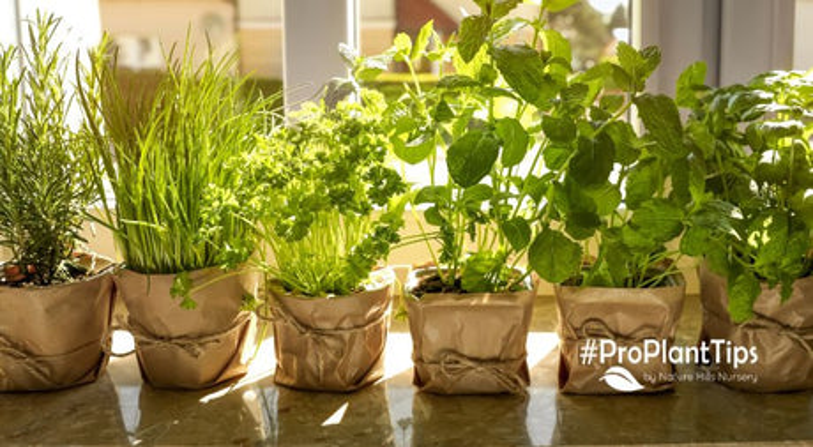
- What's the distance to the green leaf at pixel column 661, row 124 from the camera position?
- 1.29m
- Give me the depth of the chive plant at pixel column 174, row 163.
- 1.42m
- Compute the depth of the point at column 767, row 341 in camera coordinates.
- 1.42m
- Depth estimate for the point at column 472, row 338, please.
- 1.42m
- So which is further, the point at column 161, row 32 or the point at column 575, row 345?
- the point at column 161, row 32
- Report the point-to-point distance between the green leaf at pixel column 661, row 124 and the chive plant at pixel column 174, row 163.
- 0.44m
